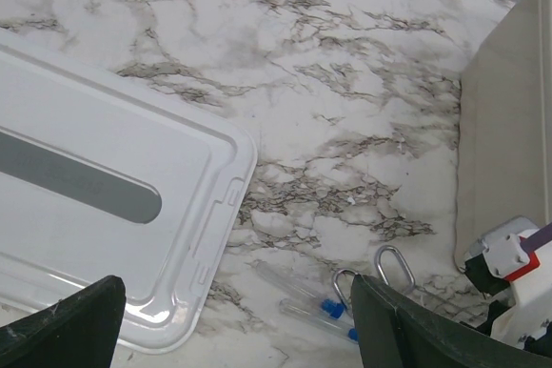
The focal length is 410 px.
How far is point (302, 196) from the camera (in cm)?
38.9
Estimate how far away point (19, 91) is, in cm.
35.0
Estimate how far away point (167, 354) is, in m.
0.328
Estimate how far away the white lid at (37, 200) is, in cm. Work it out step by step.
Actual size ~ 21.2 cm
Edge pixels: (0, 300), (88, 66)
Apparent size = sqrt((88 - 0)**2 + (300 - 66)**2) = 250 px
Depth = focal length * actual size / apparent size = 410 * 21.2 / 250 = 34.8 cm
